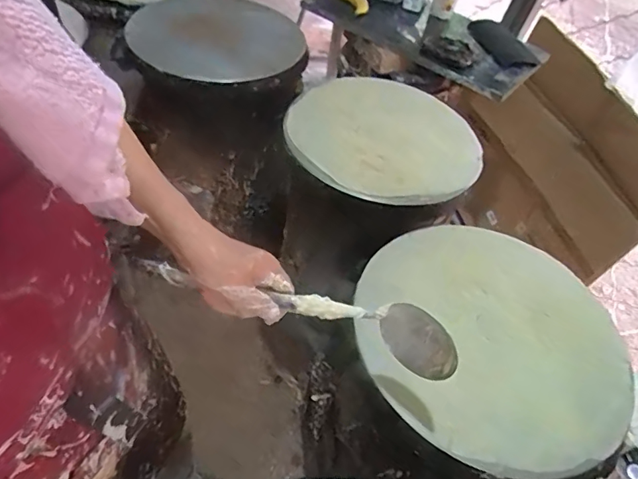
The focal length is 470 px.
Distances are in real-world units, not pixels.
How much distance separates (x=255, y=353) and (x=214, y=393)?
164 mm

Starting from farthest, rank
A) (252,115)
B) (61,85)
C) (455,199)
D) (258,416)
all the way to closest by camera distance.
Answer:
1. (258,416)
2. (252,115)
3. (455,199)
4. (61,85)

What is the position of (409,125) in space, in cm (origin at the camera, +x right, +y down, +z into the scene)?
(18.7, -23.4, 97.2)

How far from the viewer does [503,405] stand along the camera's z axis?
570 mm

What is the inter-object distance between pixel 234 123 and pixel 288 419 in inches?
32.63

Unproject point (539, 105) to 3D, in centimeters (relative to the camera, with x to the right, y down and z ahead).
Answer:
(79.4, -48.1, 168.3)

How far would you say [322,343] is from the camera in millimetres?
1175

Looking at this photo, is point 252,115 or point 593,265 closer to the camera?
point 252,115

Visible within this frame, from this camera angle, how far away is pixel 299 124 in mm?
930

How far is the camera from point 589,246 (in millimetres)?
1518

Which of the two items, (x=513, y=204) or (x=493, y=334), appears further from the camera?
(x=513, y=204)

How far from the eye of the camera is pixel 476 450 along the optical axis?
0.544m

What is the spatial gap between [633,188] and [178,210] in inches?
54.82

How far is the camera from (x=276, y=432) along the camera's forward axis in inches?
52.52

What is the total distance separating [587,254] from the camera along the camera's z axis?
59.84 inches

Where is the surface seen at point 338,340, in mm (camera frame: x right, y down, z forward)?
(47, 243, 1151)

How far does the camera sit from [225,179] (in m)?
1.218

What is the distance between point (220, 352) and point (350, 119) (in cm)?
88.3

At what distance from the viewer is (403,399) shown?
0.578 metres

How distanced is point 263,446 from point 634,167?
131.4cm

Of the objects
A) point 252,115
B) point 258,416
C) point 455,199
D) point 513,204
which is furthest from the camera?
point 513,204

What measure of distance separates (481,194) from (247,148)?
0.987 m

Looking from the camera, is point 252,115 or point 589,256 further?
point 589,256
